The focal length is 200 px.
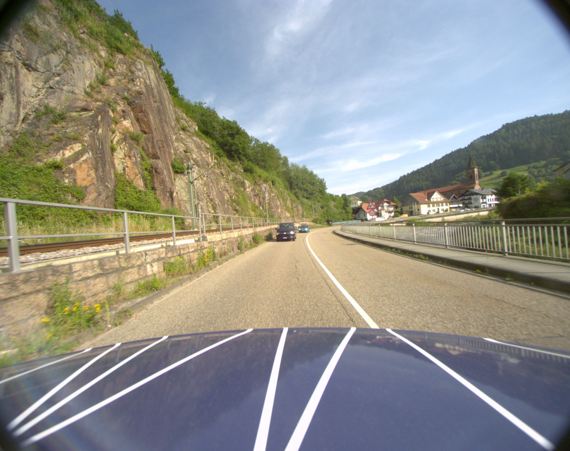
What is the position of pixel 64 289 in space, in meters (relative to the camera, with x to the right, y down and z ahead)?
(-3.64, 1.01, 3.28)

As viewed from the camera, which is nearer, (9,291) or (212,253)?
(9,291)

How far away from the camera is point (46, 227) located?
9928mm

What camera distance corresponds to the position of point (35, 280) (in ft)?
9.94

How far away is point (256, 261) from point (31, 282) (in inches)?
289

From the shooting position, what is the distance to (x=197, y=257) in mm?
7898

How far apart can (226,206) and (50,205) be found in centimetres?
2374

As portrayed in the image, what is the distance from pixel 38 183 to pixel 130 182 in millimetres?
6985

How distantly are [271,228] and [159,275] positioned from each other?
22226 millimetres

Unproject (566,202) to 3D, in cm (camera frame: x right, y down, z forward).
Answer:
(4326, -389, 3088)

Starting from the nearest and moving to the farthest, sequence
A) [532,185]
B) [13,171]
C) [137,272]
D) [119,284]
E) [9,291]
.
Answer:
[9,291] < [119,284] < [137,272] < [13,171] < [532,185]

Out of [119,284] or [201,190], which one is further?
[201,190]

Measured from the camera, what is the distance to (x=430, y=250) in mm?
8764

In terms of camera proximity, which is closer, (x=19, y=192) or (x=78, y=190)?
(x=19, y=192)

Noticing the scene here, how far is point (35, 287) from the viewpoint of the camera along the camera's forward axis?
291cm

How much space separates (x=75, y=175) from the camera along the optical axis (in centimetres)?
1299

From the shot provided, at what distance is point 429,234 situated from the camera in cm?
994

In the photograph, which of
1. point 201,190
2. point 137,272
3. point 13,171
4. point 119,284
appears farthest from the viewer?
point 201,190

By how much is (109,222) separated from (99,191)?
2.29 meters

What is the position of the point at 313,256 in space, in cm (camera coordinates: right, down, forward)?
(131, 140, 976)

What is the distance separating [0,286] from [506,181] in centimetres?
7142

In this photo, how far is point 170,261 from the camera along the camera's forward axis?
618cm

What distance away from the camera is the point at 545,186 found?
33.2 metres
